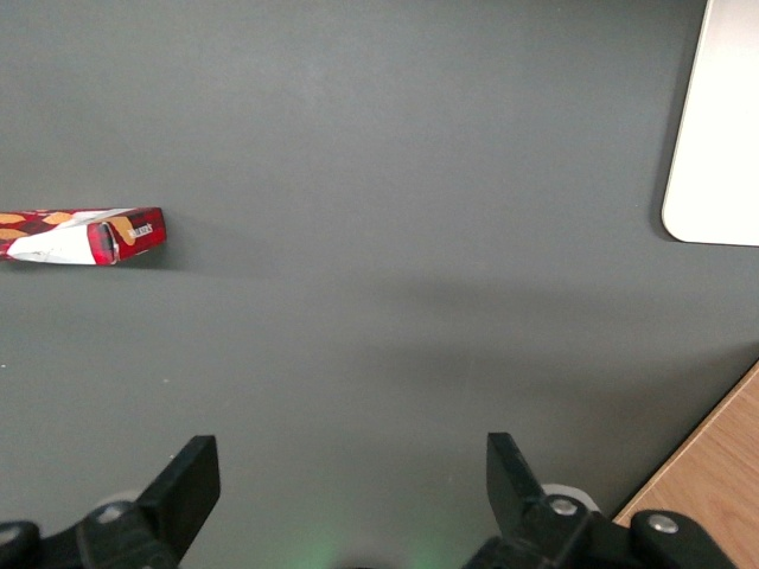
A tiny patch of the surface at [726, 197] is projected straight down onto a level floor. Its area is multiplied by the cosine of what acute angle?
0°
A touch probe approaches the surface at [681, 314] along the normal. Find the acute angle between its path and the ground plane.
90°
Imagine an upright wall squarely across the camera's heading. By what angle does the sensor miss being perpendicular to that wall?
15°
